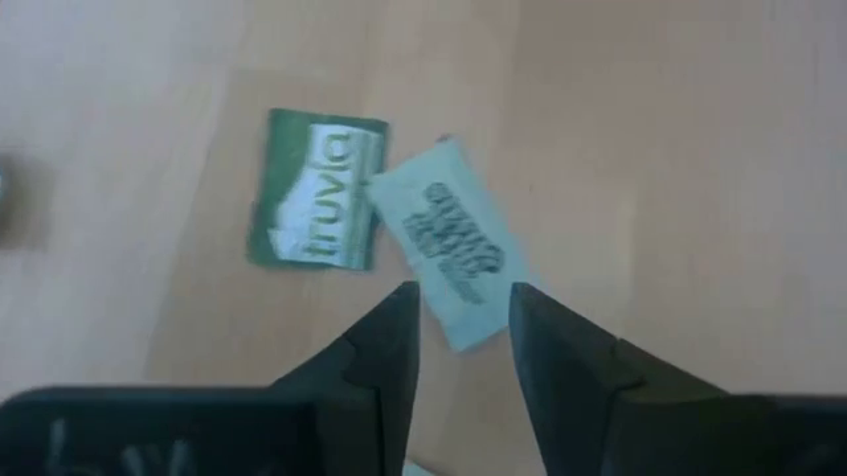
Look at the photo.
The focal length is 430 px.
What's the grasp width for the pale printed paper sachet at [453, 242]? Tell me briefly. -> Probably around 3.3 cm.
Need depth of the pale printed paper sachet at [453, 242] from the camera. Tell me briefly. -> Roughly 13.6 cm from the viewpoint.
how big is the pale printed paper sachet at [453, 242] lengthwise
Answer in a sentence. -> That's around 6.2 cm.
